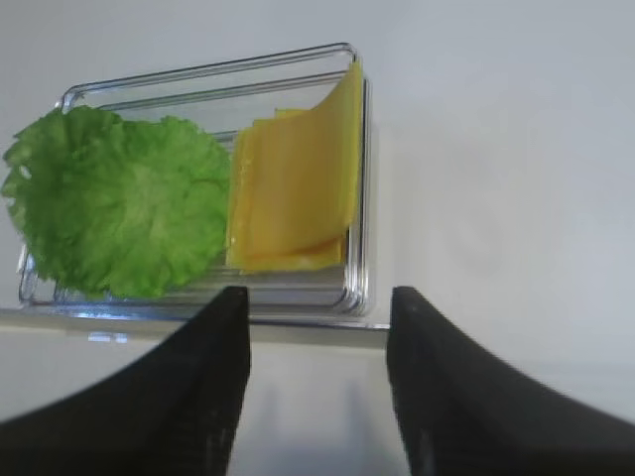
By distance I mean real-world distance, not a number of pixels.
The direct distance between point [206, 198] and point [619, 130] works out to 0.238 m.
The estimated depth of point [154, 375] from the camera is 0.076 m.
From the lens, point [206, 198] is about 0.302 m away.
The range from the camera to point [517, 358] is 0.246 m.
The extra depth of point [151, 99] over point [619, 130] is 0.065 m.
